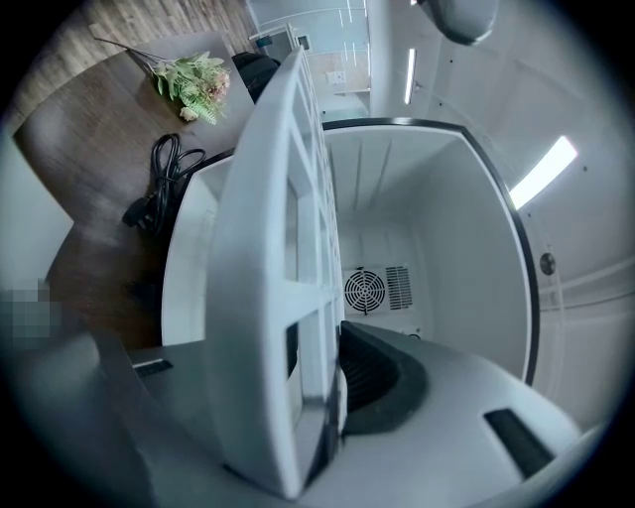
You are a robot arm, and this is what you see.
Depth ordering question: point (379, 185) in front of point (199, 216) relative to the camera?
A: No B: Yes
A: No
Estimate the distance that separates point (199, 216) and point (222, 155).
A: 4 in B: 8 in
A: 4 in
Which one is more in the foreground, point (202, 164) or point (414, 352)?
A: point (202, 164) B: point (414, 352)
B: point (414, 352)
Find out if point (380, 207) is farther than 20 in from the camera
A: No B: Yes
A: No
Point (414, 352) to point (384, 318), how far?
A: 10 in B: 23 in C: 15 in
A: 10 in
